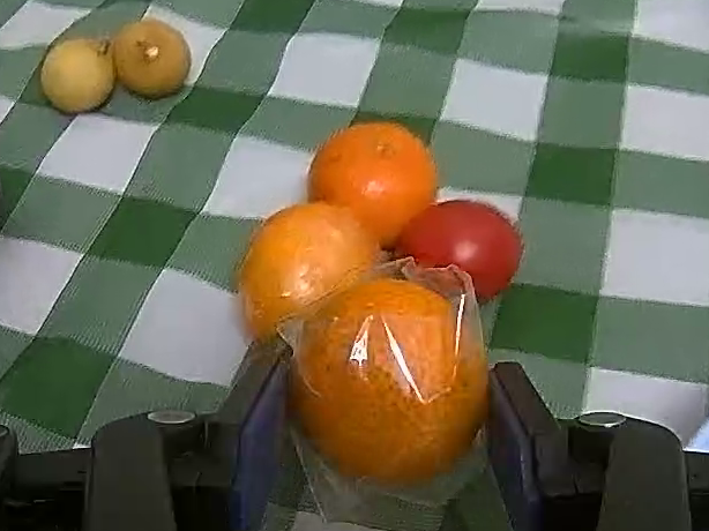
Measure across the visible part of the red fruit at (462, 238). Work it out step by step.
Physical size: about 3.0 cm
Edges: (419, 214), (516, 270)
Size in the image = sqrt((516 - 419)^2 + (270 - 214)^2) = 112 px
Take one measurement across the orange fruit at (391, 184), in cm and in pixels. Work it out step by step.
Physical size: about 3.5 cm
Edges: (325, 141), (427, 208)
Size in the image = sqrt((427 - 325)^2 + (208 - 141)^2) = 122 px
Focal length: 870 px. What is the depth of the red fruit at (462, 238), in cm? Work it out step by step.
Distance from the camera = focal length * physical size / size in the image = 870 * 3.0 / 112 = 23.3 cm
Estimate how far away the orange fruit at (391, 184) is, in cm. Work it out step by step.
Distance from the camera = focal length * physical size / size in the image = 870 * 3.5 / 122 = 25.0 cm
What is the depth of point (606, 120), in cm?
28.3
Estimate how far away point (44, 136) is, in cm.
28.1
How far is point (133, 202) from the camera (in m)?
0.260
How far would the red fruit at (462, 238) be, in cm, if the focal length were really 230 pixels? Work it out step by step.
Distance from the camera = focal length * physical size / size in the image = 230 * 3.0 / 112 = 6.2 cm
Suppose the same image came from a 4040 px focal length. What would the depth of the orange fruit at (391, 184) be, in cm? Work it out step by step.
Distance from the camera = focal length * physical size / size in the image = 4040 * 3.5 / 122 = 115.9 cm
